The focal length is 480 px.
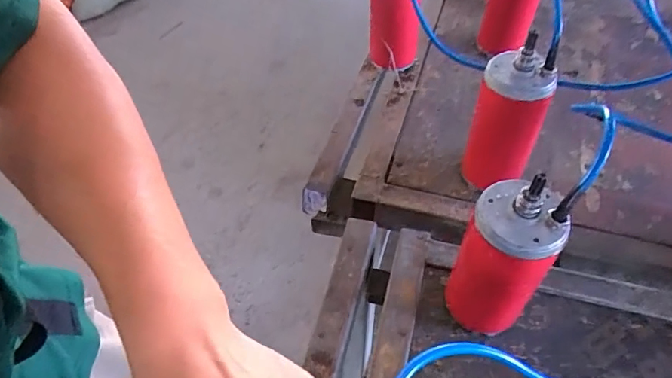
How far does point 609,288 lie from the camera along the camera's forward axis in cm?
53.3

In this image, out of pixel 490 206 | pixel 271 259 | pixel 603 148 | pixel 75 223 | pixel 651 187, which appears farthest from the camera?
pixel 271 259

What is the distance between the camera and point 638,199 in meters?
0.610

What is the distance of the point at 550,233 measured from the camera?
0.383m

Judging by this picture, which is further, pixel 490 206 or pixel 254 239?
pixel 254 239

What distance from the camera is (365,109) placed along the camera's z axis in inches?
29.22

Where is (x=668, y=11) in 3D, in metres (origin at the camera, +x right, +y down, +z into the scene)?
(0.557, -0.298, 0.811)

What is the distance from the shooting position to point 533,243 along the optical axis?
38.0 centimetres

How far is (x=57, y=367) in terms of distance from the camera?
0.389m

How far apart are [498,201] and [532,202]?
0.032 metres

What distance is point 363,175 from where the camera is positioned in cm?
65.7

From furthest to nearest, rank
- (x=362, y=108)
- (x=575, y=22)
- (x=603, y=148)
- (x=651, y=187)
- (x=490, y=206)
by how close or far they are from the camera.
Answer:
1. (x=575, y=22)
2. (x=362, y=108)
3. (x=651, y=187)
4. (x=490, y=206)
5. (x=603, y=148)

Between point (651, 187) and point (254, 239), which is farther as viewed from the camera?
point (254, 239)

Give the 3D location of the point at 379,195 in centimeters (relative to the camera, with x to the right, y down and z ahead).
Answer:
(5.7, 0.8, 63.0)

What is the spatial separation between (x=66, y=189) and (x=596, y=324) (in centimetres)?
50.7

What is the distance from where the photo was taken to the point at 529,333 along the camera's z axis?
0.509 meters

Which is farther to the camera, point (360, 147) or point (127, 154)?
point (360, 147)

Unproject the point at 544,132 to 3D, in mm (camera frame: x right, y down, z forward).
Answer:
(297, -81, 691)

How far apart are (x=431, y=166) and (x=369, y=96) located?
172 mm

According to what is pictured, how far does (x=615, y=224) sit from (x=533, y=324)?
18.2 centimetres

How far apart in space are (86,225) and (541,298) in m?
0.454

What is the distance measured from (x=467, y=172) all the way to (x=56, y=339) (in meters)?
0.489

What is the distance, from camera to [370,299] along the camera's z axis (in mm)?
654
